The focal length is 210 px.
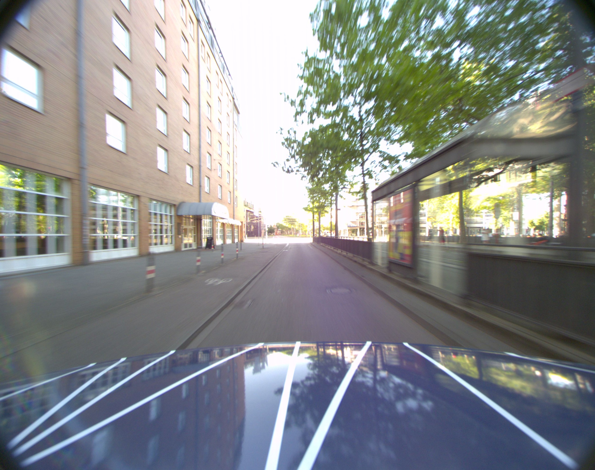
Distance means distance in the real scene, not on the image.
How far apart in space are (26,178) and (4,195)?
1398 mm

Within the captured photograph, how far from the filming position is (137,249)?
41.8 ft

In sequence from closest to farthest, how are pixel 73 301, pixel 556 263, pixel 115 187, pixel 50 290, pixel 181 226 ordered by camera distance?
pixel 556 263 → pixel 73 301 → pixel 50 290 → pixel 115 187 → pixel 181 226

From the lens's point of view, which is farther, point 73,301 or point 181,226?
point 181,226

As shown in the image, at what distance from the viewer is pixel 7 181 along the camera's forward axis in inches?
277

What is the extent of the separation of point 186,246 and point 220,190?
30.8 ft

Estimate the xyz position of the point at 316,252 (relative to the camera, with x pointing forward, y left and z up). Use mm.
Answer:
(16983, -1427, -1215)

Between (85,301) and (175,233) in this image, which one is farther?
(175,233)

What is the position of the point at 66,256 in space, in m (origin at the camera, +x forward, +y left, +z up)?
(8.84, 9.82, -0.81)

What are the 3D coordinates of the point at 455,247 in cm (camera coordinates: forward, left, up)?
(1631, -1223, -79)

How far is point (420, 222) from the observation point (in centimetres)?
451

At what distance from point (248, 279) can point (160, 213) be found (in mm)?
13074

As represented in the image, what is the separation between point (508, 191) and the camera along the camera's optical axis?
33.0m

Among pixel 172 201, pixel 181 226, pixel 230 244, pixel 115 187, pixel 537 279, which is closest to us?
pixel 537 279

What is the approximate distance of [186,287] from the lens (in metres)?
6.46

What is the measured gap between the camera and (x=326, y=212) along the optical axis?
33165 millimetres

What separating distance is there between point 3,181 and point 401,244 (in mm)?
12650

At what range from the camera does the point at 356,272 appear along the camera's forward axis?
25.2 feet

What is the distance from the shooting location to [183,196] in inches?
699

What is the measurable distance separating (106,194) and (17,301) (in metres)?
7.74

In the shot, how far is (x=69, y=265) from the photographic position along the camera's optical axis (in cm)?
893

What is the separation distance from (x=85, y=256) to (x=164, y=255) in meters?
5.41

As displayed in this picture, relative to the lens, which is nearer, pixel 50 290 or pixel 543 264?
pixel 543 264
